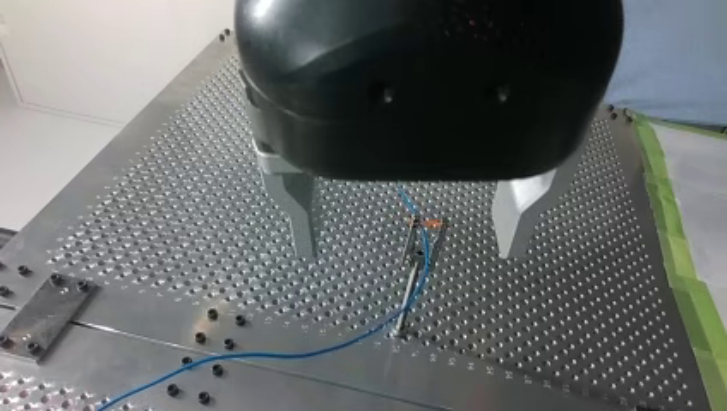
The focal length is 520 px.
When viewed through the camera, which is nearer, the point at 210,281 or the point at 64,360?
the point at 64,360

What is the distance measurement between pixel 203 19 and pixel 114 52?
0.362 metres

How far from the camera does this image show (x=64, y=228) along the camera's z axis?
615 millimetres

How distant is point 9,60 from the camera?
179.4 cm

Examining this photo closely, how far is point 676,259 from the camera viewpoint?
71.1cm

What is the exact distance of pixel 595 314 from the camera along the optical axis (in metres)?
0.620

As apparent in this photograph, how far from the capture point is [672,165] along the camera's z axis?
35.15 inches

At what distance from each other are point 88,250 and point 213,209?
15.0 centimetres

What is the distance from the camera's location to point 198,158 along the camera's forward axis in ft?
2.444

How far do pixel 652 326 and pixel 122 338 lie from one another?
58.7 cm

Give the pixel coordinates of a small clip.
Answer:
(427, 225)

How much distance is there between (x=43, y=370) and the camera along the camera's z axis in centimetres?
48.4

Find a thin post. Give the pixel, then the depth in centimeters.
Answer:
[412, 276], 50.5 centimeters

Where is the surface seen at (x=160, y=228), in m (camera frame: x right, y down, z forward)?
(-0.254, 0.008, 0.635)

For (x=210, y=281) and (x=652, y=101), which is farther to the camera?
(x=652, y=101)

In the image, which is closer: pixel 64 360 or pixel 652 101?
pixel 64 360

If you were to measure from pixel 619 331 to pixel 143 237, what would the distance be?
56.9 cm

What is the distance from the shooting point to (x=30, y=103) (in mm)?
1909

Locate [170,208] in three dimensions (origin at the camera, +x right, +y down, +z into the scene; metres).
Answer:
(-0.253, -0.017, 0.664)
